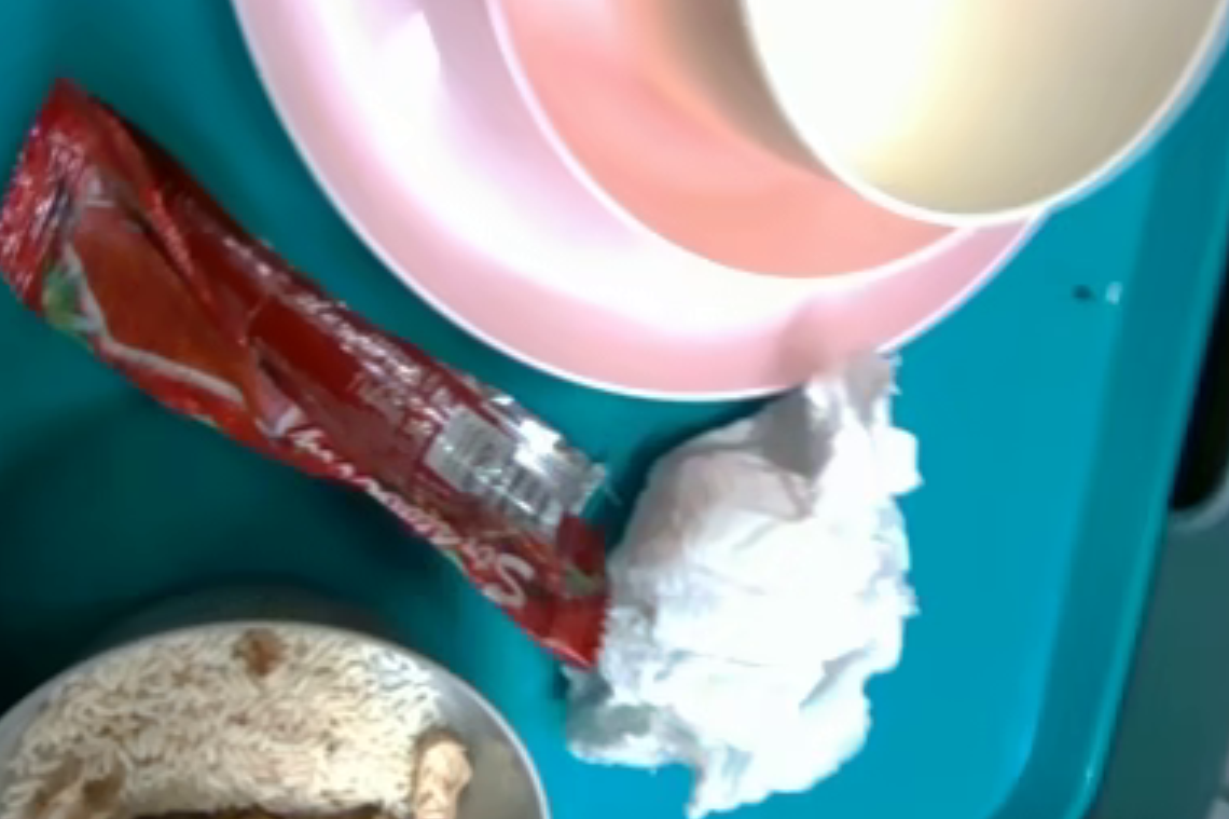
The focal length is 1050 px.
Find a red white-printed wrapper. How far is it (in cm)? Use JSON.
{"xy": [121, 250], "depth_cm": 18.8}
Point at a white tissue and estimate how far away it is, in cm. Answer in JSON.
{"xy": [758, 558], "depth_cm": 21.1}
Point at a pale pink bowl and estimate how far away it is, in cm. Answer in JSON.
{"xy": [745, 205], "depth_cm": 18.5}
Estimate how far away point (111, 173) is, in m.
0.185
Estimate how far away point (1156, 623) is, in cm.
29.2
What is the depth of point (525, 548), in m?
0.206
